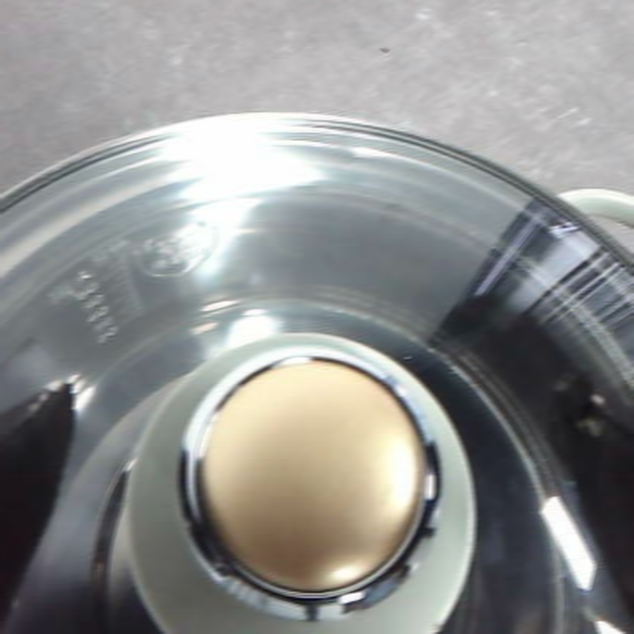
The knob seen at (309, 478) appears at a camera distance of 5 in.
